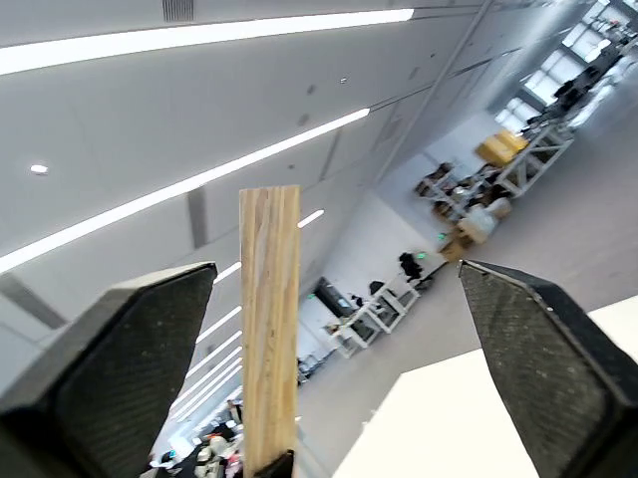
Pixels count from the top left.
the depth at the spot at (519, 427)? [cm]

7.1 centimetres

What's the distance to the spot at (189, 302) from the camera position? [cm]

8.3 centimetres

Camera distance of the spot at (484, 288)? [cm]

8.3 centimetres

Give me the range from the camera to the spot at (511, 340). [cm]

7.2 centimetres

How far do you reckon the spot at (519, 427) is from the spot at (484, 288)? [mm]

34 millimetres

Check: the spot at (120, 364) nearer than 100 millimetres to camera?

yes

